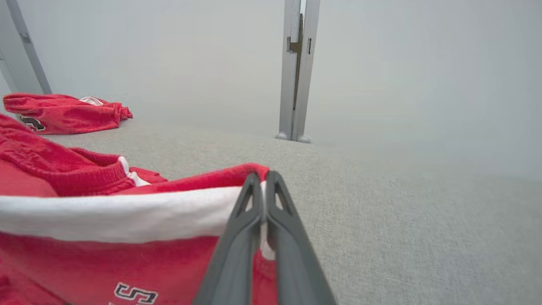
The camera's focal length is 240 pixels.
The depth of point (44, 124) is 40.9 centimeters.
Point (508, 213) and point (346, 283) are 23.4 centimeters apart.
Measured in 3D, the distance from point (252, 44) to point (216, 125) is 27.8 centimeters.
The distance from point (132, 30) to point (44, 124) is 44.6 centimeters.
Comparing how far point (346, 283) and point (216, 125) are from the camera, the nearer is point (346, 283).
